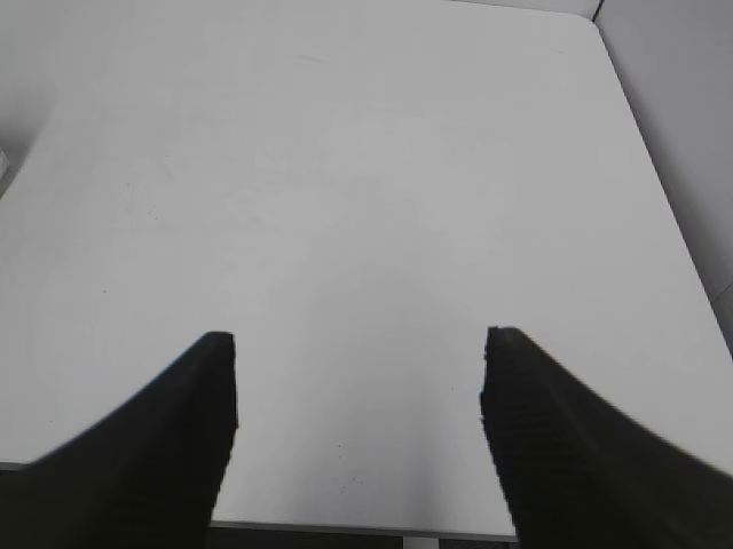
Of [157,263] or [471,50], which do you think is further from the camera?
[471,50]

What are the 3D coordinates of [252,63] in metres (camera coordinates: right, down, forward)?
(-0.117, -0.190, 0.563)

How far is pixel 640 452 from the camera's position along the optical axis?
7.5 centimetres

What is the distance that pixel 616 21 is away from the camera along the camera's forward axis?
0.655 m

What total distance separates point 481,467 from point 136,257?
27.6cm

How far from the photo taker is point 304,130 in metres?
0.511

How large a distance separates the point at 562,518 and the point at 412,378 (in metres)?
0.295

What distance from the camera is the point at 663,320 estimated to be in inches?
16.74

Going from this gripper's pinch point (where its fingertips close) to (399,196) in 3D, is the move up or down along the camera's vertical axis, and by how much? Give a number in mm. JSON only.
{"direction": "up", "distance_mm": 75}

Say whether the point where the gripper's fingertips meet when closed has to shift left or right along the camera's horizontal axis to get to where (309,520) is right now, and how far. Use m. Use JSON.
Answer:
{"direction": "left", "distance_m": 0.032}

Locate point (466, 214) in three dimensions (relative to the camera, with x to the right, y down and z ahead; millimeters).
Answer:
(81, -33, 470)

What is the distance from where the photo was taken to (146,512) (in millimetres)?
73

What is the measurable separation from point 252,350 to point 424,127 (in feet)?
0.907

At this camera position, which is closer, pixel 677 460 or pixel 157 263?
pixel 677 460

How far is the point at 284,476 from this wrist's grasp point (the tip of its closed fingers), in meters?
0.237

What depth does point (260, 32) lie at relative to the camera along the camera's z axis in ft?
1.962

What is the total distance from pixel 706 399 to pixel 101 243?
17.33 inches

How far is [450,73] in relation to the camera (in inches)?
23.23

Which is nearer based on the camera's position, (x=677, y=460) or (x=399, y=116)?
(x=677, y=460)

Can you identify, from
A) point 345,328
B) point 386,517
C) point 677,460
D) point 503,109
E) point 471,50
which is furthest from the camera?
point 471,50

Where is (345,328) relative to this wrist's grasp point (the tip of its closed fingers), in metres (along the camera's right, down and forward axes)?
(-0.016, 0.027, 0.270)

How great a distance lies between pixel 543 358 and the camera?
103 mm

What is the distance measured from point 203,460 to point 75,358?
30.5cm

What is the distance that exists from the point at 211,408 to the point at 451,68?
55.7cm

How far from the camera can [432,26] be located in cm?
64.2

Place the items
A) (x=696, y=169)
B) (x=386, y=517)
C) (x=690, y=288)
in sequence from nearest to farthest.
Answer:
1. (x=386, y=517)
2. (x=690, y=288)
3. (x=696, y=169)

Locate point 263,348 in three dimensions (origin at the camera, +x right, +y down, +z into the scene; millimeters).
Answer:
(-70, 63, 375)
